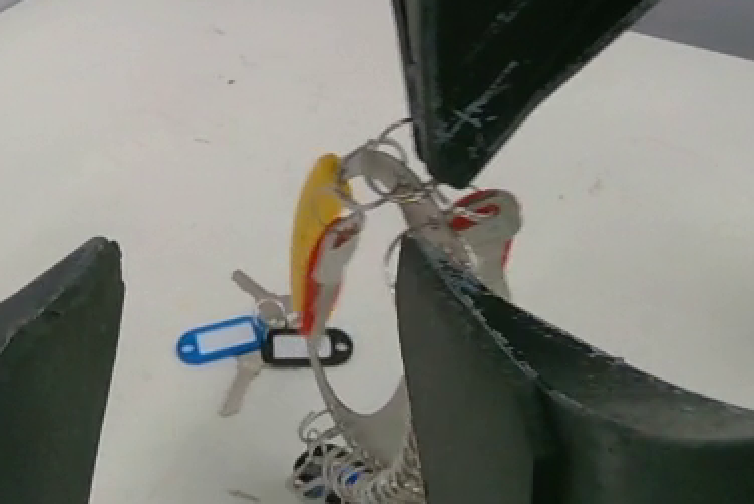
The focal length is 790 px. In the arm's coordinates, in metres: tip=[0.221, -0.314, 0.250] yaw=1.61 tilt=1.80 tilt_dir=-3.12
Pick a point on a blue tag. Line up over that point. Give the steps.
Blue tag: at (227, 340)
Where the gripper would land: below the image
Gap right in the image ≈ -0.036 m
Gap up in the image ≈ 0.167 m
Image right, in the arm's axes = (cos(yaw), sin(yaw)) = (cos(1.61), sin(1.61)) = (-0.039, 0.999)
Image up, in the arm's axes = (-sin(yaw), cos(yaw)) = (-0.999, -0.039)
Move = gap right × image right + gap up × image up = -0.036 × (-0.039, 0.999) + 0.167 × (-0.999, -0.039) = (-0.165, -0.042) m
Goal = tip + move = (0.221, -0.314) + (-0.165, -0.042) = (0.056, -0.356) m
Distance to move = √((-0.165)² + (-0.042)²) = 0.170 m
Lined up before the move (within 0.02 m)? 0.170 ≥ 0.02, so no
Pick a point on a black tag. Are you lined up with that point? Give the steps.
Black tag: at (285, 350)
Where the gripper would land: below the image
Gap right in the image ≈ -0.005 m
Gap up in the image ≈ 0.157 m
Image right, in the arm's axes = (cos(yaw), sin(yaw)) = (cos(1.61), sin(1.61)) = (-0.039, 0.999)
Image up, in the arm's axes = (-sin(yaw), cos(yaw)) = (-0.999, -0.039)
Move = gap right × image right + gap up × image up = -0.005 × (-0.039, 0.999) + 0.157 × (-0.999, -0.039) = (-0.157, -0.011) m
Goal = tip + move = (0.221, -0.314) + (-0.157, -0.011) = (0.064, -0.325) m
Distance to move = √((-0.157)² + (-0.011)²) = 0.157 m
Lined up (within 0.02 m)? 0.157 ≥ 0.02, so no
